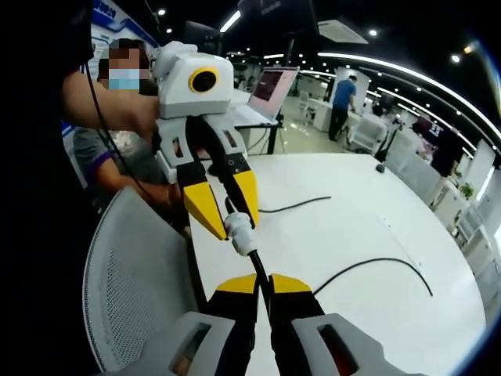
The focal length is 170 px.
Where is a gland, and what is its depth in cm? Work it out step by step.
Location: (239, 232)
Edges: (233, 212), (248, 254)
Size in pixels = sqrt((248 - 233)^2 + (254 - 212)^2) = 45 px
Real size: about 3.5 cm
Distance from the camera = focal length * real size / size in pixels = 170 * 3.5 / 45 = 13.2 cm
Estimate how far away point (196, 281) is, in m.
0.31
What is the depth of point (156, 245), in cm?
26.2
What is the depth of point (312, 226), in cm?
42.5
